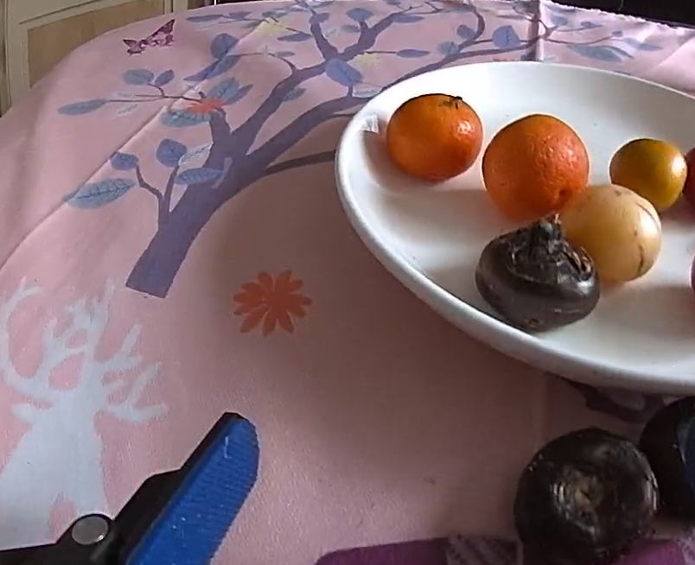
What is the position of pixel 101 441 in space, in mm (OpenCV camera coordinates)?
(-91, 56, 171)

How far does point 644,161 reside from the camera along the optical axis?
204mm

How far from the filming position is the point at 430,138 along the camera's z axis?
0.762 feet

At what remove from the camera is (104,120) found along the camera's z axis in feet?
1.136

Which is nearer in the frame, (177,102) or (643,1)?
(177,102)

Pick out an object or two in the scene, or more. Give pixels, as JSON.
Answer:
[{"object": "white plate", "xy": [390, 214]}]

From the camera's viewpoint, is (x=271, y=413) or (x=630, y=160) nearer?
(x=271, y=413)

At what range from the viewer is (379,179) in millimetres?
237

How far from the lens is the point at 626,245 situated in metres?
0.178

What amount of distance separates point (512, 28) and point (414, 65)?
0.121 m

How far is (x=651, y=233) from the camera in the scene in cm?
17.9

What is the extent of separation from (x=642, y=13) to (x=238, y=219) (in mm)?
1064

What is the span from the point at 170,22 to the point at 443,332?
1.586 ft

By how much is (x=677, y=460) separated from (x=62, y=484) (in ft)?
0.654

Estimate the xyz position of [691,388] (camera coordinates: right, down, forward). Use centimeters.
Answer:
(9.5, 3.1, 12.4)

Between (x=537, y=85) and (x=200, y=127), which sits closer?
(x=537, y=85)

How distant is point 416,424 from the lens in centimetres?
16.9

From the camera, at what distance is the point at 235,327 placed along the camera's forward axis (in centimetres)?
20.6
